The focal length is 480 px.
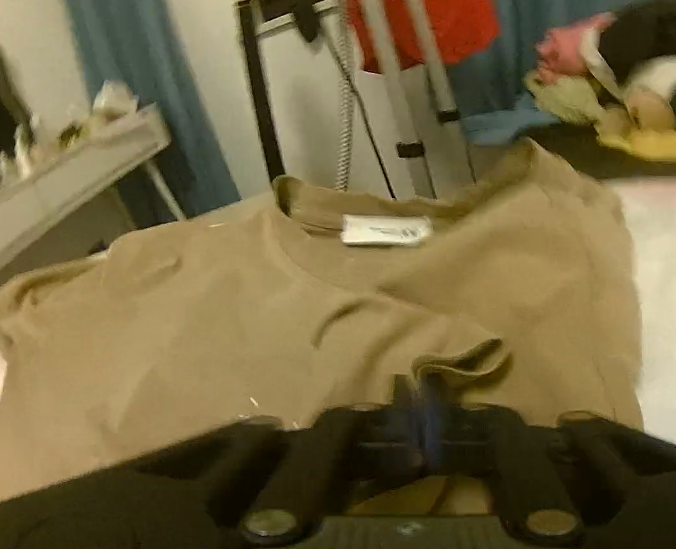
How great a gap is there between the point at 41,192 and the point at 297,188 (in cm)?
118.8

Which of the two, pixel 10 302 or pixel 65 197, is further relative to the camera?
pixel 65 197

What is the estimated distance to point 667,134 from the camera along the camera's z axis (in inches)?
25.08

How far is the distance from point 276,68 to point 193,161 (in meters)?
0.474

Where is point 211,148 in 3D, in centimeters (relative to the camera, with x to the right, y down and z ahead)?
(-48.7, -46.7, 172.7)

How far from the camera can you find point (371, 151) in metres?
1.475

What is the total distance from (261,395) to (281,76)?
151.9 centimetres

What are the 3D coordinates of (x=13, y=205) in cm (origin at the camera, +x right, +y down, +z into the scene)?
(-89.8, -18.3, 108.0)

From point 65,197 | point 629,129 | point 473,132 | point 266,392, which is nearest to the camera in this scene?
point 266,392

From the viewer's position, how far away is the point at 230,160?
5.854 ft

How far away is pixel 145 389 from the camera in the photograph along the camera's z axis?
20.0 centimetres

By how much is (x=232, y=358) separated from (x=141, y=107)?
1.765m

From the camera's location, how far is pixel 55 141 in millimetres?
1464

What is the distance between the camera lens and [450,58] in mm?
864

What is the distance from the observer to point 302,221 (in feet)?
1.031

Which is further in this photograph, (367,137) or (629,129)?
(367,137)

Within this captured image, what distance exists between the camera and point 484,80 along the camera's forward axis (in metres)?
1.114

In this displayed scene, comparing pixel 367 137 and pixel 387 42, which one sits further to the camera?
pixel 367 137

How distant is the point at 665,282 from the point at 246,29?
0.901 m

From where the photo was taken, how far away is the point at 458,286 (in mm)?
201

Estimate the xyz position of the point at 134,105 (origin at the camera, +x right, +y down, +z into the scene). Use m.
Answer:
(-0.766, -0.606, 1.572)

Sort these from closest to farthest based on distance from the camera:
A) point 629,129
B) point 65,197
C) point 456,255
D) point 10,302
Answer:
point 456,255
point 10,302
point 629,129
point 65,197

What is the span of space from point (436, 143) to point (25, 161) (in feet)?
4.531
